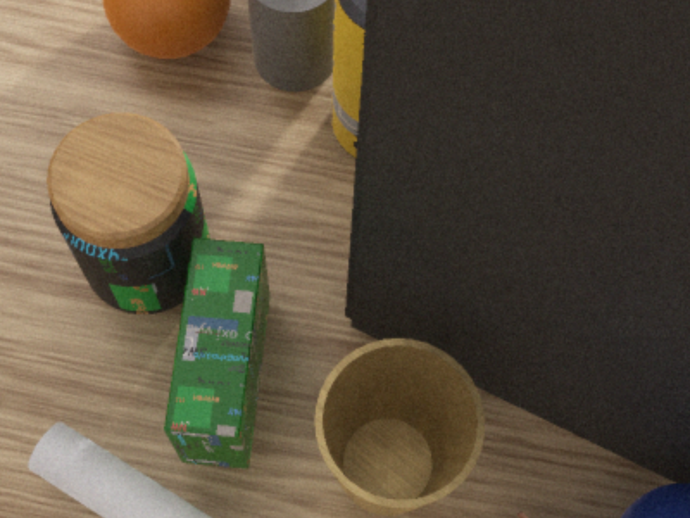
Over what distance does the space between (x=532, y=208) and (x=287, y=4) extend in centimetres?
22.5

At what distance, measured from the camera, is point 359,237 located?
456 millimetres

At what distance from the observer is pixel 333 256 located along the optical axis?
0.58 meters

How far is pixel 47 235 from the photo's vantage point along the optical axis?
58.1 cm

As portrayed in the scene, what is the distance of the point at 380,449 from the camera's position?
1.782ft

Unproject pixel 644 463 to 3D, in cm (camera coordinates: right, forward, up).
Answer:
(14.0, 54.1, -9.5)

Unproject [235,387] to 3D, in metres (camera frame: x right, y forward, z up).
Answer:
(-0.046, 0.482, -0.053)

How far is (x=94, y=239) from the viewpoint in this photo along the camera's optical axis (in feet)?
1.57

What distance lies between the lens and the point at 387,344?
0.47 meters

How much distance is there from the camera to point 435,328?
511mm

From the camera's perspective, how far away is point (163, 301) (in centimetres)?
55.0

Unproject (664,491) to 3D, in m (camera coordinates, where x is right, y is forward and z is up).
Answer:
(0.137, 0.496, -0.099)

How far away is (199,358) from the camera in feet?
1.59
